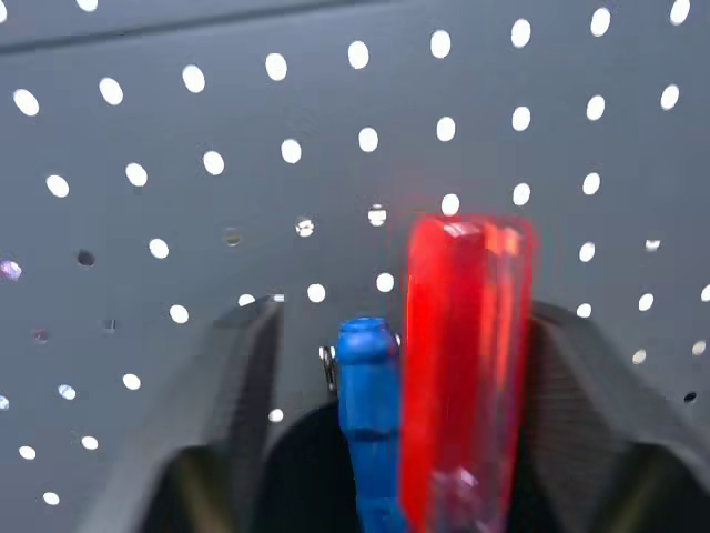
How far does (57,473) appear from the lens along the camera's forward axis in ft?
0.490

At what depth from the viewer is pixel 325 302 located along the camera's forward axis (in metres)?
0.137

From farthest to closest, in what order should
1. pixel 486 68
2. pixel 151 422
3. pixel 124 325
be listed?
1. pixel 124 325
2. pixel 486 68
3. pixel 151 422

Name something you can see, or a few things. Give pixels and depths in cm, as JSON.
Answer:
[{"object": "red screwdriver", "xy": [466, 356], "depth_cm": 7.3}, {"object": "blue screwdriver", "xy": [365, 376], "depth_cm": 11.9}]

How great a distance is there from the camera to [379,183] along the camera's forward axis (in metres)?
0.124

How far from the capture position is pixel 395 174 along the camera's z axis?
0.124 m

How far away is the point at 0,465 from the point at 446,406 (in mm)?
160

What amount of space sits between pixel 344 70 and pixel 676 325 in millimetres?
134

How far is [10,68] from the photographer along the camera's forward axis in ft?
0.363

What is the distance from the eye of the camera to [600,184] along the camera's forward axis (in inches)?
5.07

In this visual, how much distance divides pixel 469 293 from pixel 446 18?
0.079 meters

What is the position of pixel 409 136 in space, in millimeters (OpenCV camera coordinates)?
(15, -37, 122)

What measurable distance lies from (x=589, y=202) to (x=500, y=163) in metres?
0.031

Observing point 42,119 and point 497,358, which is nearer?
point 497,358

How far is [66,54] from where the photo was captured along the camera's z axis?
110mm

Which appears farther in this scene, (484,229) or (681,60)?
(681,60)

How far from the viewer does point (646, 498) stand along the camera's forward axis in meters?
0.060

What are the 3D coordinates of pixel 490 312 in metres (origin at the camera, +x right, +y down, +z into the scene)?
(0.023, 0.007, 0.073)
